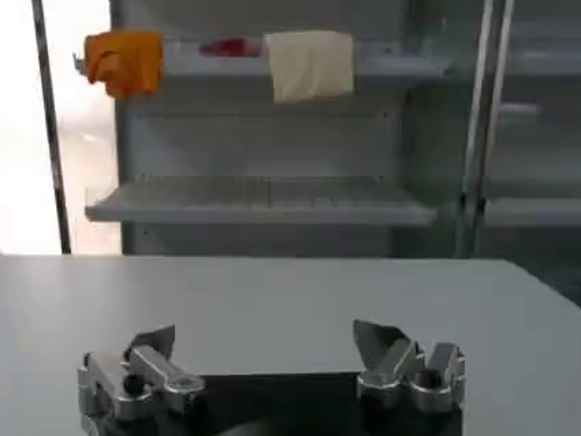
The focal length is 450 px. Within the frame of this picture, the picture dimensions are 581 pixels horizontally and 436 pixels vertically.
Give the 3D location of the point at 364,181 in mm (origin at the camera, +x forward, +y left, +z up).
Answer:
(1469, -231, 116)

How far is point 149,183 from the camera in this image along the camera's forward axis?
1.407 meters

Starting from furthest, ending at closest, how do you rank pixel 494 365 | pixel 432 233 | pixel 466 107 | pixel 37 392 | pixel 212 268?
pixel 432 233, pixel 466 107, pixel 212 268, pixel 494 365, pixel 37 392

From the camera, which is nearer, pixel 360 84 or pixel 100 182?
pixel 360 84

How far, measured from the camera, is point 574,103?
1.468 metres

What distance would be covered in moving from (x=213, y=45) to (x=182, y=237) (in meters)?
0.621

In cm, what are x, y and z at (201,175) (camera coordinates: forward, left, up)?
(149.4, 29.6, 13.9)

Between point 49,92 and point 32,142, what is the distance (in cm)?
83.1

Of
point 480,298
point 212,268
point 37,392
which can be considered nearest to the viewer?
point 37,392

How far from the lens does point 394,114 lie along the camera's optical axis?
57.27 inches

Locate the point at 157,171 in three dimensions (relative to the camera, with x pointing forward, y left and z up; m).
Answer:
(1.482, 0.441, 0.153)

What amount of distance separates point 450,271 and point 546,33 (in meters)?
1.112

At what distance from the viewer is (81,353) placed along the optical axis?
374 mm

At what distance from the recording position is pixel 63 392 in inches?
12.66

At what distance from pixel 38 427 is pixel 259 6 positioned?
1370mm

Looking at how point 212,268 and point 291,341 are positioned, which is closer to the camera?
point 291,341

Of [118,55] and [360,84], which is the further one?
[360,84]

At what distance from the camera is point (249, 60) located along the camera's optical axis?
1.091m

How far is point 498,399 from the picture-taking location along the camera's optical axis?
33.8cm

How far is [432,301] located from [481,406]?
0.180 metres

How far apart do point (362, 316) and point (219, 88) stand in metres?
1.122

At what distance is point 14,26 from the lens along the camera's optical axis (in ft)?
5.182

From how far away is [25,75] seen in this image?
161.7 cm
